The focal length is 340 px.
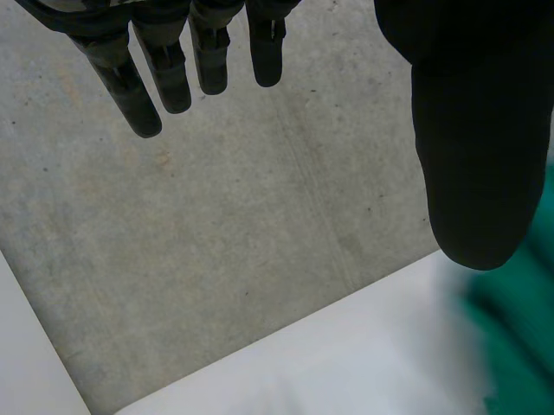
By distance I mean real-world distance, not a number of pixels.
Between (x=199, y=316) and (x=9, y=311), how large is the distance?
12.30 inches

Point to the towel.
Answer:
(519, 338)

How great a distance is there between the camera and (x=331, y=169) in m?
0.70

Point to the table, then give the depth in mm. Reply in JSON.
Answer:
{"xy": [330, 362], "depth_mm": 537}

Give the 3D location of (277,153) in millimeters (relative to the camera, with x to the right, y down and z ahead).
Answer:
(-1, -114, 681)

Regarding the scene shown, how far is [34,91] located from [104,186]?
0.20 metres

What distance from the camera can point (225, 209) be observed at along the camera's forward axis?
26.30 inches

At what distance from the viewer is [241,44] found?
65.2cm

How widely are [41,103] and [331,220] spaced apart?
58.0 centimetres

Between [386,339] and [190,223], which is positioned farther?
[190,223]

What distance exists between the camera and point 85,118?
0.61 metres

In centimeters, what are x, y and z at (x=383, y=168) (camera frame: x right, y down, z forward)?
(22.5, -9.1, 72.7)

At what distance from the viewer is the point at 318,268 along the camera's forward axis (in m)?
0.71

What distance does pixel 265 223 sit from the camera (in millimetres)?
686

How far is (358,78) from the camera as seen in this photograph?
2.306 ft

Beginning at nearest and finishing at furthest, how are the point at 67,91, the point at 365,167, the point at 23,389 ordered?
the point at 23,389 → the point at 67,91 → the point at 365,167

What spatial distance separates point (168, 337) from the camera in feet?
2.18

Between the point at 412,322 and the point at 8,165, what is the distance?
0.74 meters

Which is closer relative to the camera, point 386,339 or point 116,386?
point 386,339
